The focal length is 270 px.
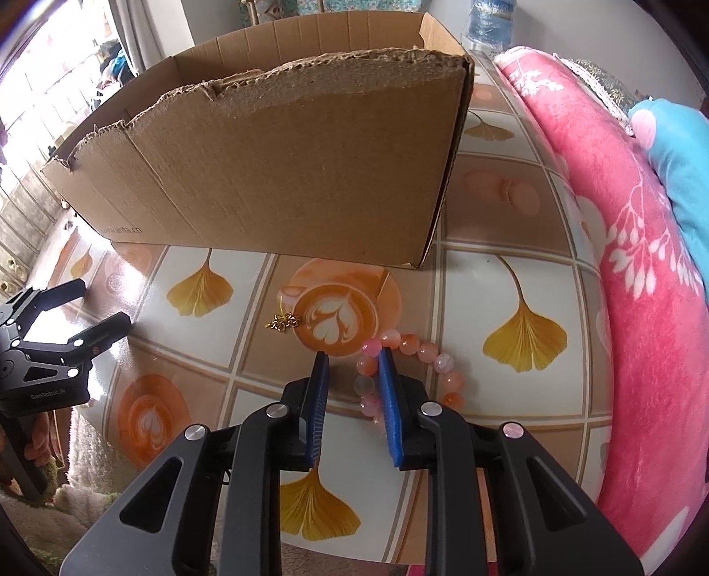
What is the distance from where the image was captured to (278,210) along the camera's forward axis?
0.120 m

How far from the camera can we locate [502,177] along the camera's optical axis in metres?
0.171

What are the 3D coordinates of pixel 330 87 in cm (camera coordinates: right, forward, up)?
(-0.6, 6.2, 5.9)

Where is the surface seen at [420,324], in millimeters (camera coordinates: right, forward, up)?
(35, 134, -16)

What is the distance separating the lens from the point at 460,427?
68mm

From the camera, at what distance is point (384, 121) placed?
0.071 m

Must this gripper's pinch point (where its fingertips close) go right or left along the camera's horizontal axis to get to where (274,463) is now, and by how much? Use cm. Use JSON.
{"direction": "left", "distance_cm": 2.2}

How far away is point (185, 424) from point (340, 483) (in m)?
0.088

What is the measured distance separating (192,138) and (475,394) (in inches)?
6.54

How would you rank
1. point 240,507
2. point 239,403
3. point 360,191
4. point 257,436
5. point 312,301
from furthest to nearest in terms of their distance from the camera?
point 312,301 > point 239,403 > point 360,191 > point 257,436 > point 240,507

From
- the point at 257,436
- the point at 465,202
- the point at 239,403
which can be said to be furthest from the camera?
the point at 465,202

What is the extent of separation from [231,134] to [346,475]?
5.84 inches

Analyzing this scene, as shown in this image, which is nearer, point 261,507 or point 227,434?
point 261,507

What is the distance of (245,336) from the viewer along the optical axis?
13.7 cm

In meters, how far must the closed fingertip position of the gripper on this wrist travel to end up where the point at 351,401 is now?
0.017

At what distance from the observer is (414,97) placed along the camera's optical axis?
2.40 inches

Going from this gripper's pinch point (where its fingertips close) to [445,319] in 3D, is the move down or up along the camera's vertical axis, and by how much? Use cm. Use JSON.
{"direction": "up", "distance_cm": 2.3}

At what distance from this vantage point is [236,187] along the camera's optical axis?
10.8cm

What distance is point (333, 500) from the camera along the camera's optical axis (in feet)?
0.323

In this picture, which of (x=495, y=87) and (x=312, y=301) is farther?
(x=495, y=87)

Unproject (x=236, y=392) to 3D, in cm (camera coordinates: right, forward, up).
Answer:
(-5.9, 12.4, -5.1)

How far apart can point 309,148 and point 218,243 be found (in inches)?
4.07

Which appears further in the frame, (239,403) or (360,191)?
(239,403)

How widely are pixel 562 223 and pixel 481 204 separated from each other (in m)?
0.066

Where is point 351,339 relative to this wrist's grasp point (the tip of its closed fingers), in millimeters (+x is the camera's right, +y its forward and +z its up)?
(-1, 5, 14)

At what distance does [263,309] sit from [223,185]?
69mm

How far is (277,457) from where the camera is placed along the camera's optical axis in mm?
64
